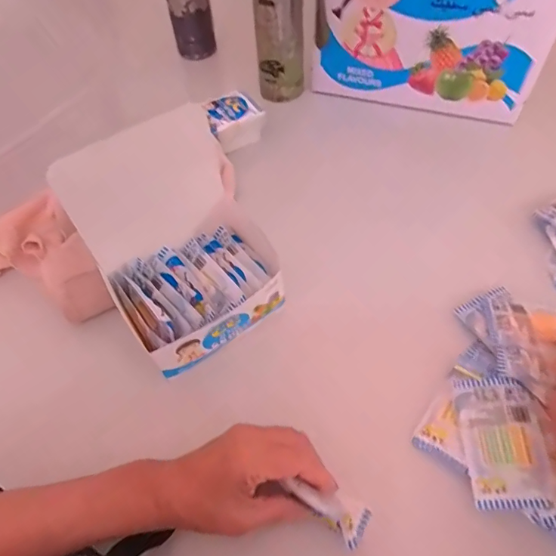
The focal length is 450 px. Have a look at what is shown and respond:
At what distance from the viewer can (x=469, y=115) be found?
626mm

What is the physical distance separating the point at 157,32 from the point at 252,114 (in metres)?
0.210

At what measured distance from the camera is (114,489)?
32.9 centimetres

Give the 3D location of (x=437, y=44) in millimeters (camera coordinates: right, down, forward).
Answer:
(204, -299, 574)

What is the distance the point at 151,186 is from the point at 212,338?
156 millimetres

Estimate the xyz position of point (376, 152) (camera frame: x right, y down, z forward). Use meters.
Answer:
(0.148, -0.189, 0.674)

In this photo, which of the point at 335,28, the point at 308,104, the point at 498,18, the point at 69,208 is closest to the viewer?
the point at 69,208

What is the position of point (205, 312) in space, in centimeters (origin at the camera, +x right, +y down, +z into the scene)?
(-6.8, 3.2, 41.9)

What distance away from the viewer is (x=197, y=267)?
1.509 feet

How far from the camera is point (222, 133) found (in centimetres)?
58.7

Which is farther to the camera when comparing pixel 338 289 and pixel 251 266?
pixel 338 289

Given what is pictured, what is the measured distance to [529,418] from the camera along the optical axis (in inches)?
14.90

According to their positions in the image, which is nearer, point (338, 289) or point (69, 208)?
point (69, 208)

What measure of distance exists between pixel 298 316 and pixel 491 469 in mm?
333

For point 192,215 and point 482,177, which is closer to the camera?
point 192,215

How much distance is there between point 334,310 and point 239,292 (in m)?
0.239

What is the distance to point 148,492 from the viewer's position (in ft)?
1.066

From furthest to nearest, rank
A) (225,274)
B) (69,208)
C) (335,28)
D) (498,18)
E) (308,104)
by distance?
1. (308,104)
2. (335,28)
3. (498,18)
4. (225,274)
5. (69,208)

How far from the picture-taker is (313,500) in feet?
1.132

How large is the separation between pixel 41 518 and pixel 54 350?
0.198m

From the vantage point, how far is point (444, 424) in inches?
15.35

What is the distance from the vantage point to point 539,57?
1.818ft
